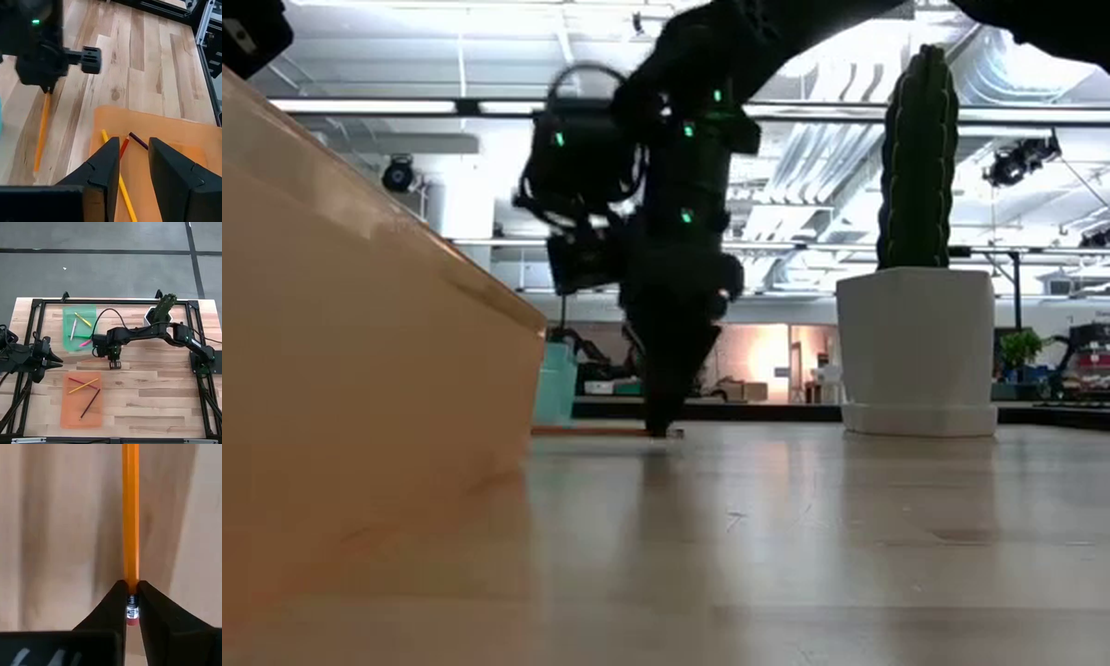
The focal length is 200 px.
How far is the point at <212, 110> from me, looking through this camera?
[1] 10 cm
[2] 48 cm
[3] 22 cm
2
What's the range from the camera to the orange pencil at <41, 129>?
[1] 71 cm
[2] 35 cm
[3] 50 cm
[4] 101 cm
2
Which one's nearer, the point at <113, 169> or the point at <80, 151>?
[1] the point at <80, 151>
[2] the point at <113, 169>
2
the point at <130, 64> or the point at <198, 26> nearer to camera
[1] the point at <198, 26>
[2] the point at <130, 64>
2
